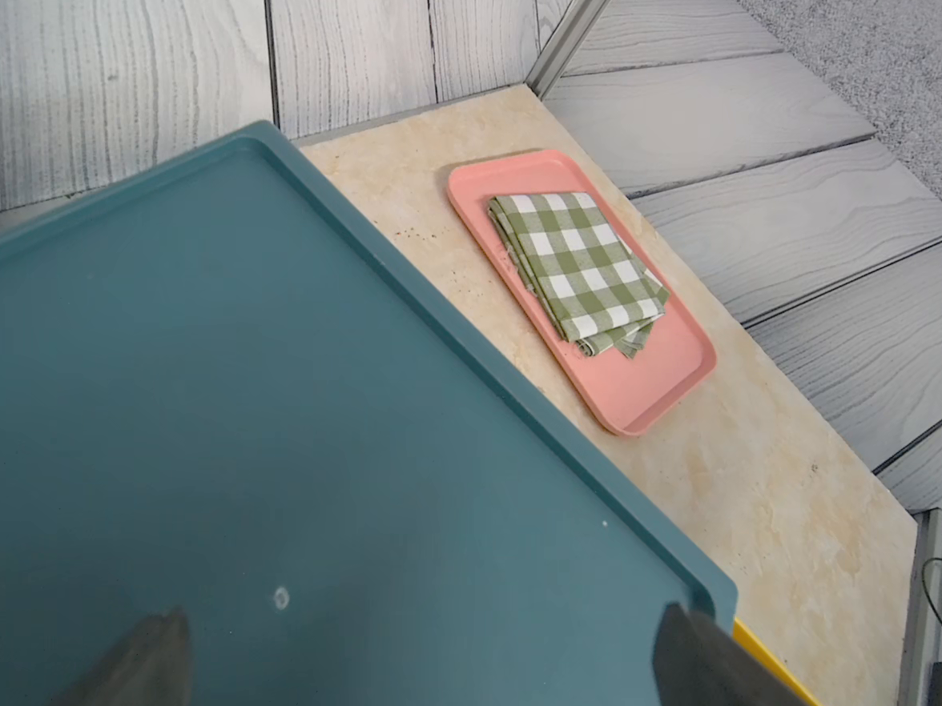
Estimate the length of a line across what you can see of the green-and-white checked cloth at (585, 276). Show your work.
Physical size ~ 19.1 cm
Opposite edges: (519, 195), (641, 345)
Apparent size = sqrt((641 - 519)**2 + (345 - 195)**2) = 193 px
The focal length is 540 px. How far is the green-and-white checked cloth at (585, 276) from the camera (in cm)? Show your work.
Distance from the camera = focal length * physical size / apparent size = 540 * 19.1 / 193 = 53.4 cm
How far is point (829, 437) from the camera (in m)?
0.631
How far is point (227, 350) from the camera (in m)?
0.138
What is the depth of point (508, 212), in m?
0.543
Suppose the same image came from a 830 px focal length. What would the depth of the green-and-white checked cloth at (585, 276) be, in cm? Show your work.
Distance from the camera = focal length * physical size / apparent size = 830 * 19.1 / 193 = 82.1 cm
